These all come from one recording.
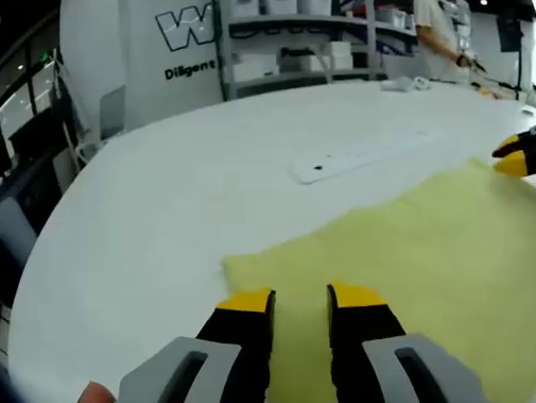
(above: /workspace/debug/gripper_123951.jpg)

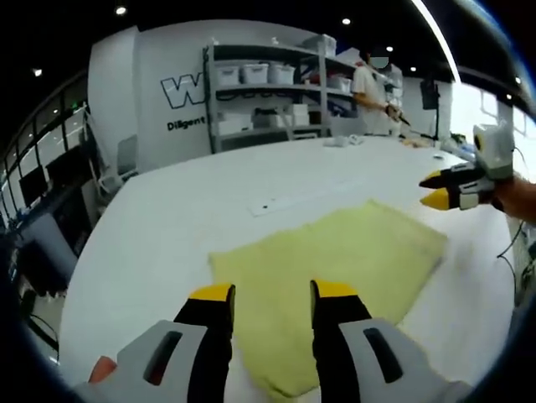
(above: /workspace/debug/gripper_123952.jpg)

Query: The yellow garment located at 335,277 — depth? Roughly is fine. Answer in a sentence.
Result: The camera is 203 millimeters from the yellow garment located at 335,277.
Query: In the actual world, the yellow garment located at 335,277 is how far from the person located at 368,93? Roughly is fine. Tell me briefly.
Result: Close to 1676 millimeters.
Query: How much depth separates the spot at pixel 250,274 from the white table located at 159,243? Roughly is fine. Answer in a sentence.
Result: The white table located at 159,243 is farther by 60 millimeters.
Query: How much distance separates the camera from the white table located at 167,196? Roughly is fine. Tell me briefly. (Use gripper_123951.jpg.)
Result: Estimated at 271 millimeters.
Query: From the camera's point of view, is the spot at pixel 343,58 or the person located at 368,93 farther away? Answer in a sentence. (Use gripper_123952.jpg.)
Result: My answer is the spot at pixel 343,58.
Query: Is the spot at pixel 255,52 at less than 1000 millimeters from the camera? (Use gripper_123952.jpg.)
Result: no
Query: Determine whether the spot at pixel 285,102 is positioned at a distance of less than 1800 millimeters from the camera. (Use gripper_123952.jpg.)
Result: no
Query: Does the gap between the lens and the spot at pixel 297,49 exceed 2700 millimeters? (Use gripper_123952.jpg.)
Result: no
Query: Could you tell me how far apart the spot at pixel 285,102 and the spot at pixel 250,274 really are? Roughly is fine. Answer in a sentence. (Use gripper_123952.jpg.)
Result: It comes to 2891 millimeters.
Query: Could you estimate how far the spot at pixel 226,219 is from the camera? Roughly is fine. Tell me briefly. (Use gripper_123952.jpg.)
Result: Estimated at 341 millimeters.
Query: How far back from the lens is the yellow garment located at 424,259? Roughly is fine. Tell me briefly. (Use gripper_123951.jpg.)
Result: Maybe 133 millimeters.
